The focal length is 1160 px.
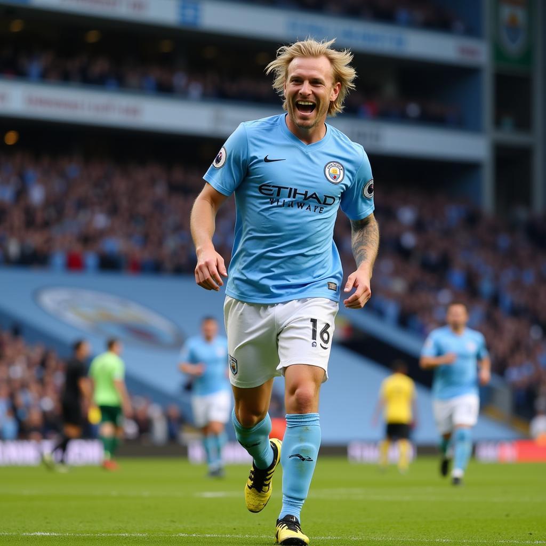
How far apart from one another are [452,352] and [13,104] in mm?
25893

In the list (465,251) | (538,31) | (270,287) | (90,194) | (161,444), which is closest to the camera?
(270,287)

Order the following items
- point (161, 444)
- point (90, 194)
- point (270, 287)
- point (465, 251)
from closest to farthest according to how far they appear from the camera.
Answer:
point (270, 287), point (161, 444), point (90, 194), point (465, 251)

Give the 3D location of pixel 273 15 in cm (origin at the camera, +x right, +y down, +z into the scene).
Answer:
(1, -961, 4316)

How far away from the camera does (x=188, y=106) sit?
41.5m

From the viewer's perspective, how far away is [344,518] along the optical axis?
918 centimetres

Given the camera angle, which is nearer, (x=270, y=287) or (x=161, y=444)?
(x=270, y=287)

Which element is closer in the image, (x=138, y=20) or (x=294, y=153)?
(x=294, y=153)

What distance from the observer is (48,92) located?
3847 centimetres

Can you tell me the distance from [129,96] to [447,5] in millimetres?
16875

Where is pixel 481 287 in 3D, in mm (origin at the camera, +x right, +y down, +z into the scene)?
(7348, 517, 40844)

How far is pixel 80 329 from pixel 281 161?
25.2 metres

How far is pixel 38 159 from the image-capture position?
134 ft

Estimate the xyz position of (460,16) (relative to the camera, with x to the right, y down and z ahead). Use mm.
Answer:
(7991, -10923, 49344)

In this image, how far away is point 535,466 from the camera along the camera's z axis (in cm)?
2550

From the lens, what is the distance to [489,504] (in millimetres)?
11172

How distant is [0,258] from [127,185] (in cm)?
580

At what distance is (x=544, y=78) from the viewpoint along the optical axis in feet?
168

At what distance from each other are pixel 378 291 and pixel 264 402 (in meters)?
31.7

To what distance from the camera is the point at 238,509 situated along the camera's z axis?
10055mm

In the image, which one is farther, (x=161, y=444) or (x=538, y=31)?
(x=538, y=31)

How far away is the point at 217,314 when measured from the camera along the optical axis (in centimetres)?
3519

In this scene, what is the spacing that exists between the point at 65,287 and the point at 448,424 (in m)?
20.1
